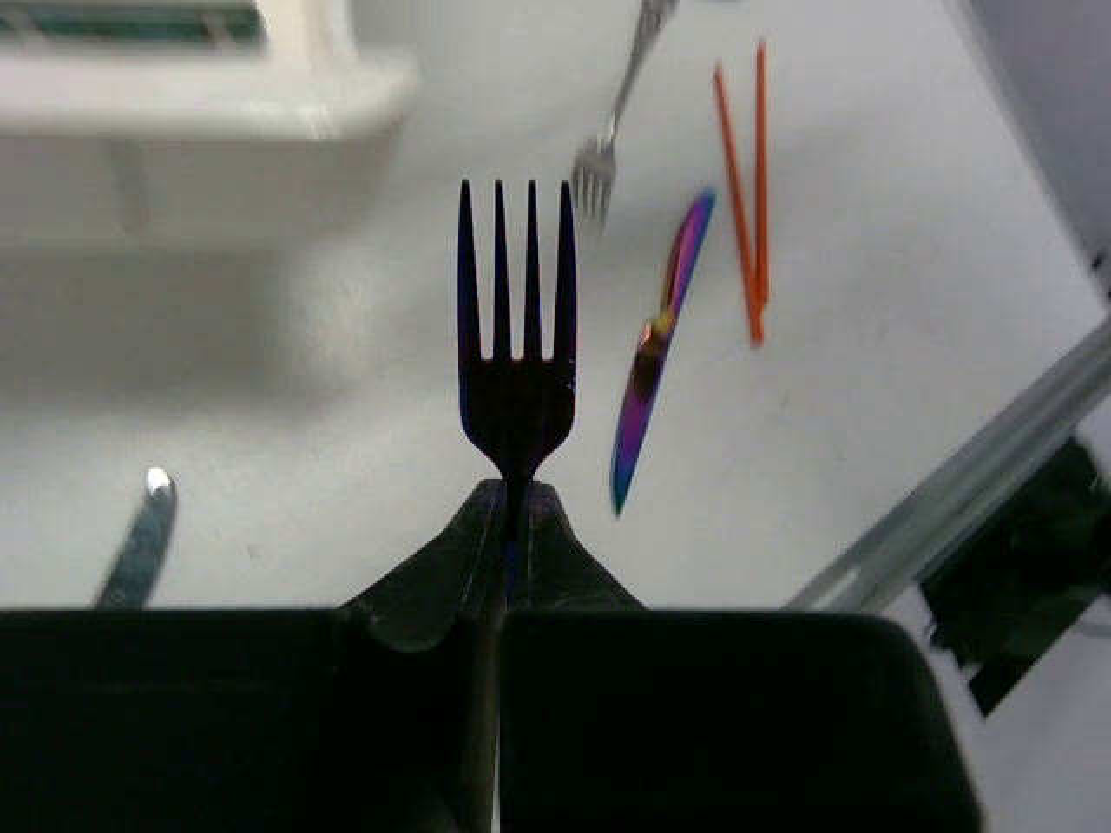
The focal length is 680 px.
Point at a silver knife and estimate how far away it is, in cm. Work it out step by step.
Pixel: (141, 559)
Edge pixels: (126, 537), (165, 553)
Apparent span = √((165 − 126)² + (553 − 537)²) = 42 px
True span ≈ 1.9 cm
Distance from the camera = focal length × true span / apparent span = 680 × 1.9 / 42 = 30.8 cm
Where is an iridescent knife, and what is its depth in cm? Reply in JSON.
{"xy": [653, 346], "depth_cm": 41.9}
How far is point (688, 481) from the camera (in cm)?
41.8
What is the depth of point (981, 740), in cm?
46.8
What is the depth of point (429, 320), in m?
0.378
